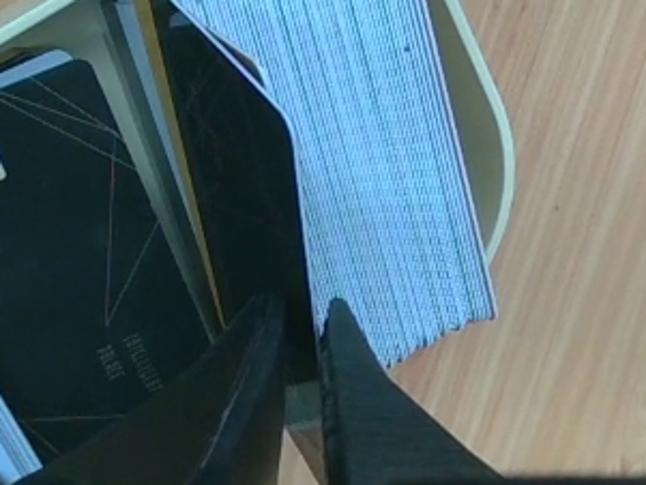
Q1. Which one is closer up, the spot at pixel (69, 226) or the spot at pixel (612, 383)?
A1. The spot at pixel (69, 226).

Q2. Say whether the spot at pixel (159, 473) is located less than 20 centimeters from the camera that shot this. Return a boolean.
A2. True

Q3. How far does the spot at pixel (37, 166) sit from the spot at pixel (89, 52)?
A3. About 2.6 centimeters apart.

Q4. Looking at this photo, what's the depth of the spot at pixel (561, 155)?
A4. The camera is 26.0 centimeters from the spot at pixel (561, 155).

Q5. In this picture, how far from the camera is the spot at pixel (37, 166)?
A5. It's roughly 18.2 centimeters from the lens.

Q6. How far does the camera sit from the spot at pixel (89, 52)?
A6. 18.8 centimeters.

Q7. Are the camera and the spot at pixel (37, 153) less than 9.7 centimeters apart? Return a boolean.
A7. False

